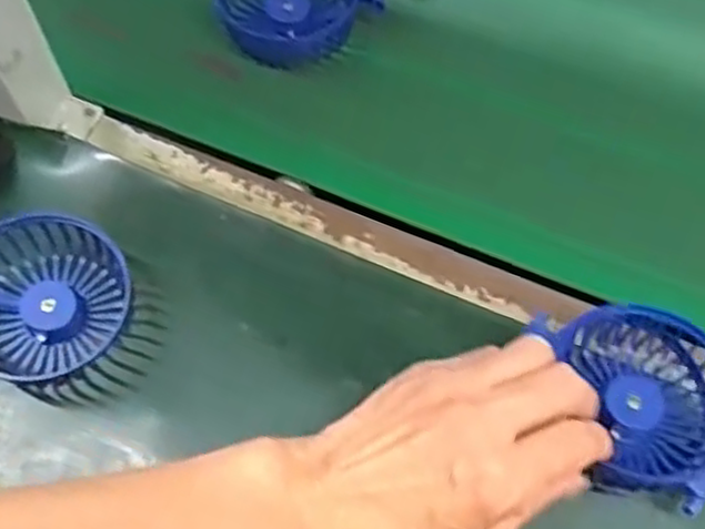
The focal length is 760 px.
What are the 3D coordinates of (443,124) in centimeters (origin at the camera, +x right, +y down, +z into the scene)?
(10.1, -15.1, 85.2)

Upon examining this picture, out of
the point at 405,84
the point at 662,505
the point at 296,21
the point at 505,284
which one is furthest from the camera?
the point at 405,84

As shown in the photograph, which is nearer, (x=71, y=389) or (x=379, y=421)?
(x=379, y=421)

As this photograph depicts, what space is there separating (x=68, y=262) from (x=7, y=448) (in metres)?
0.104

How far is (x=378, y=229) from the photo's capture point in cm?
45.0

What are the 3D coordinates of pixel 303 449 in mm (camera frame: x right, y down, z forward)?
(-19, 74, 297)

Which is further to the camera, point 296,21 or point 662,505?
point 296,21

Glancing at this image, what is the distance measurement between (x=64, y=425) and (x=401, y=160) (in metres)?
0.530

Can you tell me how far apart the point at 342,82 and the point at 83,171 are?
0.382 m

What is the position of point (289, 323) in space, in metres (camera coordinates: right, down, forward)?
(-0.034, 0.033, 0.420)

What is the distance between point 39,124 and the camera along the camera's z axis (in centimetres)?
45.9

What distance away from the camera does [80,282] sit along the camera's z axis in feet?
1.363

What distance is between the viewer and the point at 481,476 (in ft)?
0.859

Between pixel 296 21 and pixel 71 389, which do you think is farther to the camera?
pixel 296 21

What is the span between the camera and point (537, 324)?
1.209 ft

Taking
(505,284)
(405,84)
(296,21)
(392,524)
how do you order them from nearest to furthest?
1. (392,524)
2. (505,284)
3. (296,21)
4. (405,84)

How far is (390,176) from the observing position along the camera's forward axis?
0.850 metres

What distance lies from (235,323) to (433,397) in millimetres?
162

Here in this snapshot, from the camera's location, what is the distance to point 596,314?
0.365 meters

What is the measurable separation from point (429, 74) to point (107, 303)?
0.501 meters

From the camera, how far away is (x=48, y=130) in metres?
0.458

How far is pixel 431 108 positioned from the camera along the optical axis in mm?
838

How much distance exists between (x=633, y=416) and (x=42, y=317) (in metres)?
0.298
